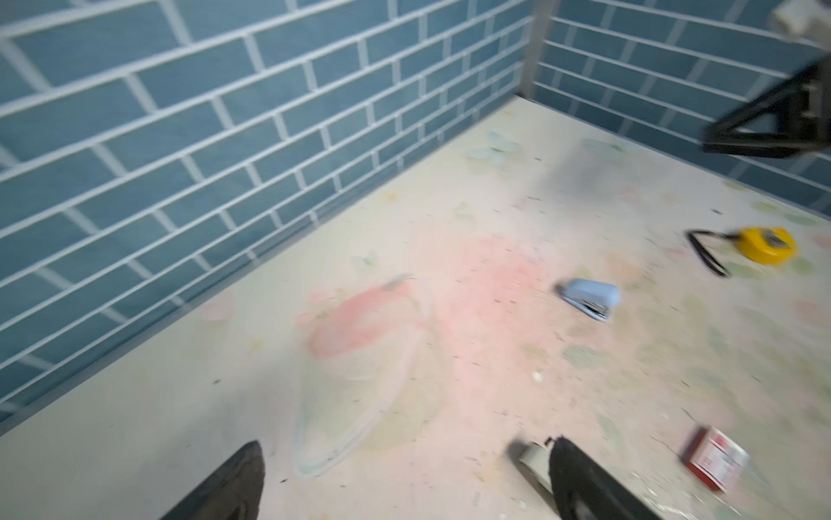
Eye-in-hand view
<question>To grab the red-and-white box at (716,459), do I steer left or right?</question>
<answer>Looks like right.</answer>
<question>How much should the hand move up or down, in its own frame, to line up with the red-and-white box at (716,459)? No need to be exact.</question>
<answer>It's 0.20 metres down.</answer>
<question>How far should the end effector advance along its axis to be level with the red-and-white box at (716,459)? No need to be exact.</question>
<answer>Roughly 0.13 metres.</answer>
